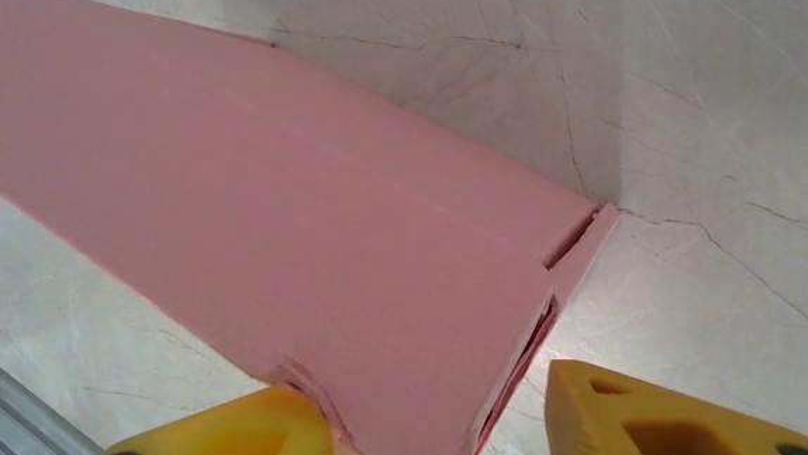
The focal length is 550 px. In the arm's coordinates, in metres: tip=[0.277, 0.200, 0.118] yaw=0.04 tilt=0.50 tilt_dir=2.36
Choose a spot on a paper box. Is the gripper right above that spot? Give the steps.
Paper box: at (282, 227)
Spot straight below the gripper: (452, 393)
Gap right in the picture: about -0.028 m
Gap up in the picture: about 0.028 m
Picture right, in the arm's axes = (cos(yaw), sin(yaw)) = (cos(0.04), sin(0.04)) = (0.999, 0.040)
Picture up, in the arm's axes = (-sin(yaw), cos(yaw)) = (-0.040, 0.999)
Move = gap right * picture right + gap up * picture up = -0.028 * (0.999, 0.040) + 0.028 * (-0.040, 0.999) = (-0.029, 0.027) m
Target = tip + move = (0.277, 0.200) + (-0.029, 0.027) = (0.248, 0.227) m
Distance to move = sqrt((-0.029)^2 + 0.027^2) = 0.040 m
Lined up (within 0.02 m)? 0.040 >= 0.02, so no
